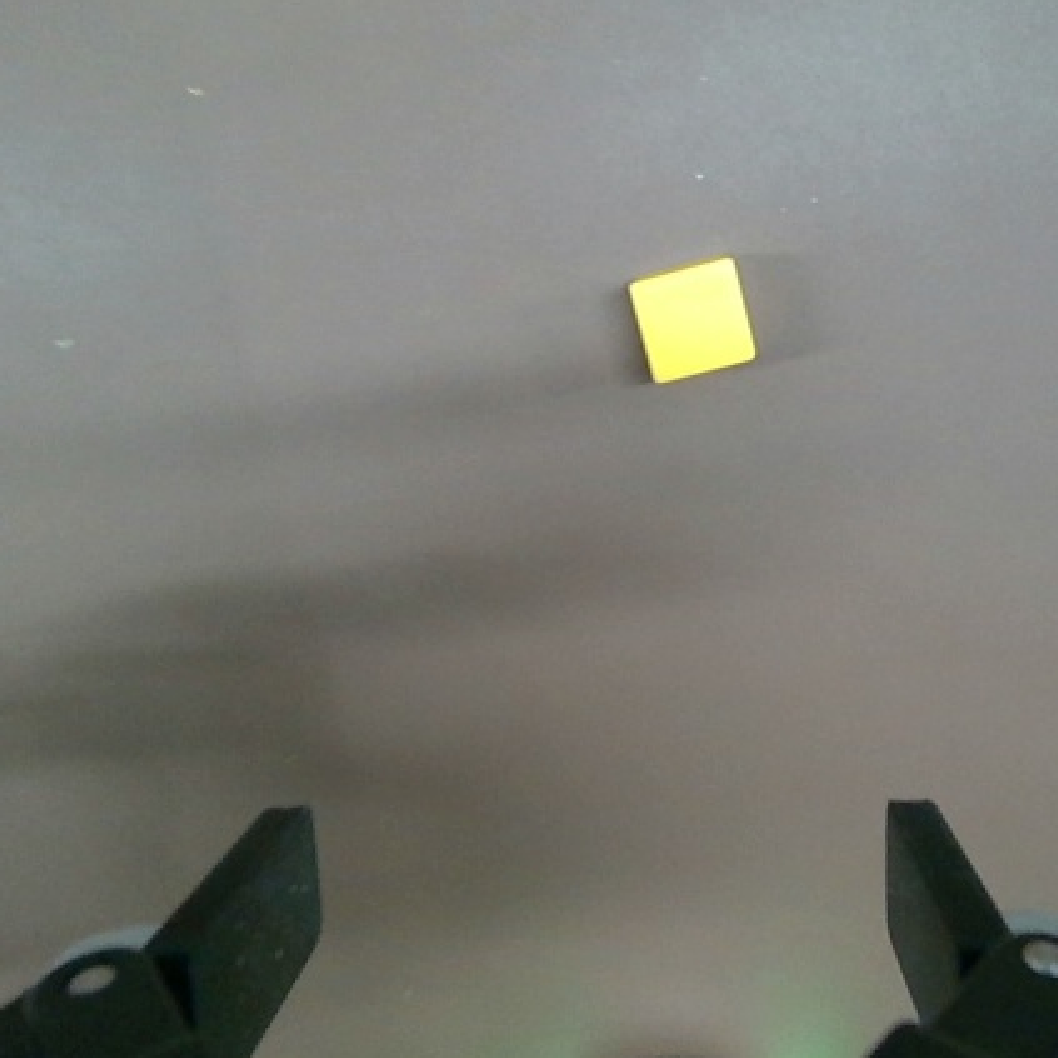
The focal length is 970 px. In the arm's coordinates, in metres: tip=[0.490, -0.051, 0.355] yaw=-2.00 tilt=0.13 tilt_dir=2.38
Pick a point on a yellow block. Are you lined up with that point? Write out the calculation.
Yellow block: at (691, 308)
Where the gripper would land: (667, 419)
Offset right in the image ≈ 0.014 m
Offset up in the image ≈ 0.061 m
Image right, in the arm's axes = (cos(yaw), sin(yaw)) = (cos(-2.00), sin(-2.00)) = (-0.416, -0.909)
Image up, in the arm's axes = (-sin(yaw), cos(yaw)) = (0.909, -0.416)
Move = offset right × image right + offset up × image up = 0.014 × (-0.416, -0.909) + 0.061 × (0.909, -0.416) = (0.050, -0.038) m
New position = tip + move = (0.490, -0.051) + (0.050, -0.038) = (0.540, -0.089) m
Distance to move = √(0.050² + (-0.038)²) = 0.063 m
Lined up (within 0.02 m)? 0.063 ≥ 0.02, so no
